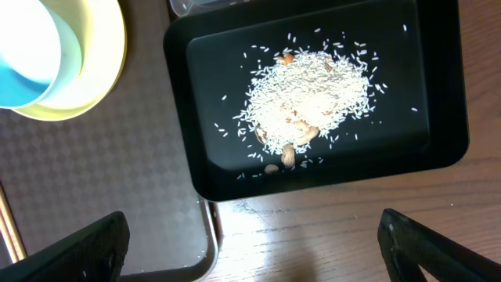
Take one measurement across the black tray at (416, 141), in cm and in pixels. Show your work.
Actual size: about 27.7 cm
Edge pixels: (178, 110), (462, 67)
Apparent size = sqrt((462 - 178)^2 + (110 - 67)^2) = 287 px
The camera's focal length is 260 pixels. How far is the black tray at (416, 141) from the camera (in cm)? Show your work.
Distance = focal length * actual size / apparent size = 260 * 27.7 / 287 = 25.1 cm
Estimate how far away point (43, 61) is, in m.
0.298
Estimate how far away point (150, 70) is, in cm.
29.0
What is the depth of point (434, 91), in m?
0.262
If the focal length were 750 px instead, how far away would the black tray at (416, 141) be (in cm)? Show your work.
Distance = focal length * actual size / apparent size = 750 * 27.7 / 287 = 72.4 cm
